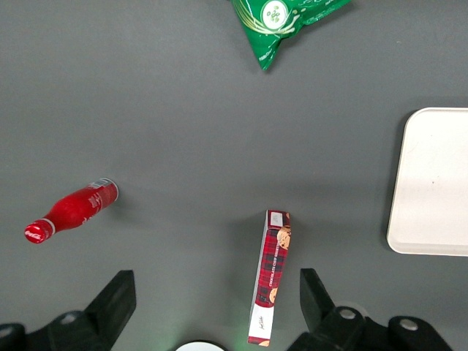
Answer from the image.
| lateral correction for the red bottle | Left. |
